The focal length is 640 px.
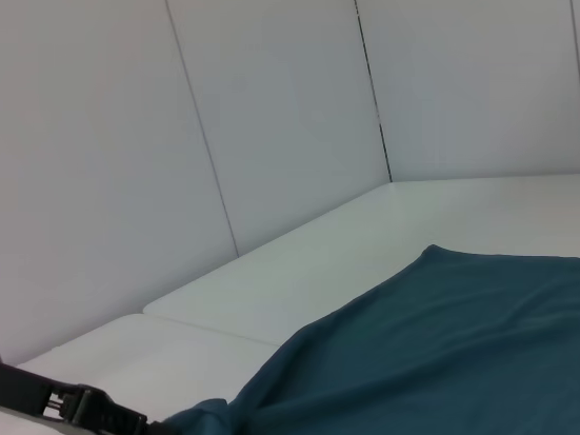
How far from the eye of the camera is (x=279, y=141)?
3.561ft

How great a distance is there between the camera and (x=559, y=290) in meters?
0.62

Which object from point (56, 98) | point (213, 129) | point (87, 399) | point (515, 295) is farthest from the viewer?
point (213, 129)

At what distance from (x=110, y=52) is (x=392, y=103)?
532 millimetres

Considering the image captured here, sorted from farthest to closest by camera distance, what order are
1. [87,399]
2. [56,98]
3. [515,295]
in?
[56,98] > [515,295] > [87,399]

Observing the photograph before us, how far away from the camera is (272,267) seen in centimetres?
93.1

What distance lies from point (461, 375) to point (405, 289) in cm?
20.4

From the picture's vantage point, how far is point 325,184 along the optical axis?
3.798 feet

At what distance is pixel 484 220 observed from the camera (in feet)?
2.90

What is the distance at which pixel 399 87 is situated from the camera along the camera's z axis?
1.17 m

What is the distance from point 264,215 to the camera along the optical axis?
1.07m

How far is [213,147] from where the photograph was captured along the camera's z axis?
100.1 cm

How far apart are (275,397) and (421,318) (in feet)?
0.57

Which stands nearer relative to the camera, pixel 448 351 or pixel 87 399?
pixel 87 399

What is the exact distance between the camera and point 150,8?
3.030 feet

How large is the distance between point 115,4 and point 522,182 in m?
0.66

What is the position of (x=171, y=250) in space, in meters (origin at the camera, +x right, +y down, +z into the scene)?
(-0.179, 0.049, 0.961)

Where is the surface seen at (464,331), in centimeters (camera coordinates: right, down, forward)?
(16.0, 10.4, 58.3)

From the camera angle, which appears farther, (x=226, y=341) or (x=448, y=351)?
(x=226, y=341)

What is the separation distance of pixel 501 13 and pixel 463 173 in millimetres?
273

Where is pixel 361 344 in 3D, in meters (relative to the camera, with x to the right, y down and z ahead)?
(0.069, 0.122, 0.610)

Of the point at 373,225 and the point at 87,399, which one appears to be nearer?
the point at 87,399

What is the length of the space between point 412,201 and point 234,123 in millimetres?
325
